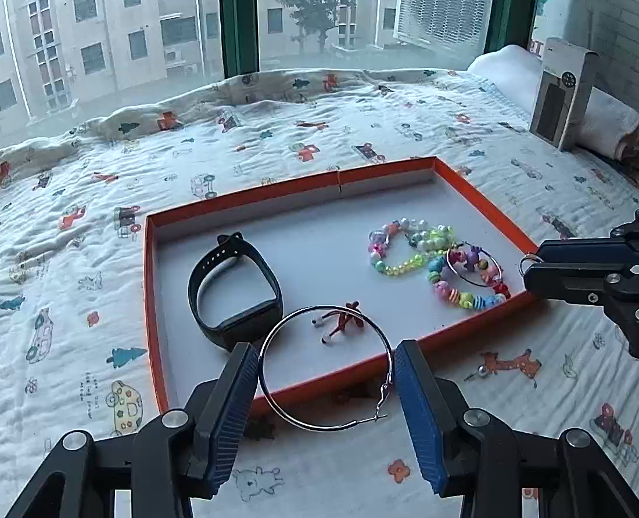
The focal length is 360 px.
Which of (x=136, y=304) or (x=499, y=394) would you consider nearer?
(x=499, y=394)

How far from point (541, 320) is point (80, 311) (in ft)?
1.243

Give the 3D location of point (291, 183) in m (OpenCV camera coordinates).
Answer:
(-0.026, -0.070, 0.329)

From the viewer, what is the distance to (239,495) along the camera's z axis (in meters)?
0.163

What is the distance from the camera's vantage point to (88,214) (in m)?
0.332

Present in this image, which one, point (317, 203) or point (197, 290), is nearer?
point (197, 290)

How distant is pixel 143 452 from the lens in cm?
6.4

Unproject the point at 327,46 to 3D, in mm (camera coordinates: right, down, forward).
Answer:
(13, -380, 559)

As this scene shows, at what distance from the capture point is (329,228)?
0.321 metres

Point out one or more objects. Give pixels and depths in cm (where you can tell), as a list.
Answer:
- white box (562,100): 42.6 cm
- pearl stud (484,370): 21.5 cm
- orange-rimmed tray (151,289): 24.2 cm
- small silver ring (527,264)
- large silver hoop earring (327,367)
- black wristband (234,292): 26.8 cm

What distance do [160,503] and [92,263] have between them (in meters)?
0.303

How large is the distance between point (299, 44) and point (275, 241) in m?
0.418

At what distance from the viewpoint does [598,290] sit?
12.0 cm

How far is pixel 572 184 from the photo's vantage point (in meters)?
0.399

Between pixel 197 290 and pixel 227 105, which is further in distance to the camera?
pixel 227 105

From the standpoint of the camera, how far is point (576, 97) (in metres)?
0.402

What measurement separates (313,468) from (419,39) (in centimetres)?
75.7

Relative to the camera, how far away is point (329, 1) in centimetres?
49.8
